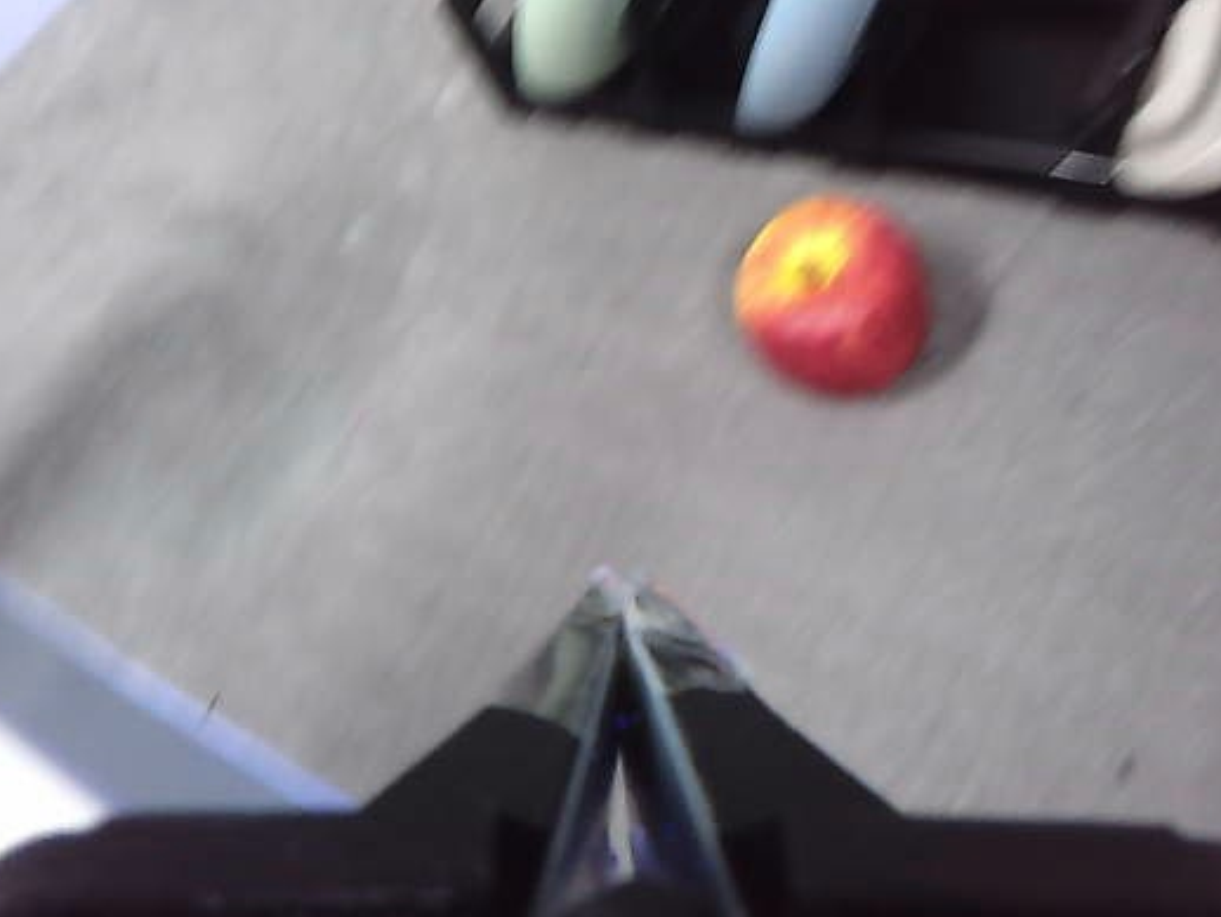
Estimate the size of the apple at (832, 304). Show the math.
True size ≈ 7.2 cm
Edges: (832, 196), (832, 392)
Size in the image = 392 - 196 = 196 px
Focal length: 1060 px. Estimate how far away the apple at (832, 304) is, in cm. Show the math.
Distance from the camera = focal length · true size / size in the image = 1060 · 7.2 / 196 = 38.9 cm
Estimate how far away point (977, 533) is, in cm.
37.7
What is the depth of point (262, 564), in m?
0.480
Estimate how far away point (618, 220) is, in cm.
51.9
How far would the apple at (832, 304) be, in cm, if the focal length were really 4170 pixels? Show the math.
Distance from the camera = focal length · true size / size in the image = 4170 · 7.2 / 196 = 153.2 cm
